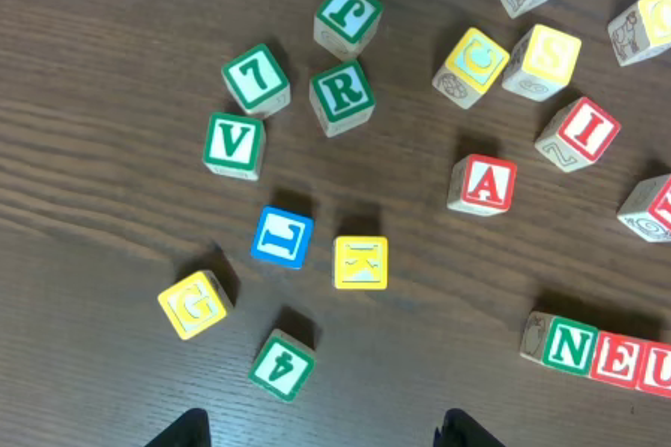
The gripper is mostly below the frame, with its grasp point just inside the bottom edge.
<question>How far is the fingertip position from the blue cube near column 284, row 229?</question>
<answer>19.1 centimeters, roughly.</answer>
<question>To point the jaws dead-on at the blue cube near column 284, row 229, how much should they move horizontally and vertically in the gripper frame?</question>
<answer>To center the blue cube near column 284, row 229 on the tool axis, the gripper moves 2.0 centimeters to the left and 3.2 centimeters down.</answer>
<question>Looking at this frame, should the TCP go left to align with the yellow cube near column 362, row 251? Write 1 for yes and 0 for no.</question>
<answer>0</answer>
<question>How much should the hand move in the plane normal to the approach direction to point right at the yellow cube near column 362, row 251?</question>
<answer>To line the gripper up with the yellow cube near column 362, row 251 in its own frame, it should move 2.5 centimeters to the right and 4.4 centimeters down.</answer>
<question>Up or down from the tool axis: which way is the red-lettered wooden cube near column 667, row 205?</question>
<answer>For pointing at the red-lettered wooden cube near column 667, row 205, the required vertical shift in the gripper's frame is down.</answer>
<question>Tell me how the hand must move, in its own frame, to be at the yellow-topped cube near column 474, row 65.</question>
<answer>9.0 centimeters to the right, 5.3 centimeters up and 23.5 centimeters forward in the gripper frame.</answer>
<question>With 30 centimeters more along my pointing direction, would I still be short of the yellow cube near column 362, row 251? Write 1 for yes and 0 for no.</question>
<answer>0</answer>
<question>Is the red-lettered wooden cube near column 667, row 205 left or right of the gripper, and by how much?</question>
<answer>Just about 20.8 centimeters to the right.</answer>
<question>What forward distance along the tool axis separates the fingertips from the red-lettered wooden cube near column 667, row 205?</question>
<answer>20.4 centimeters.</answer>
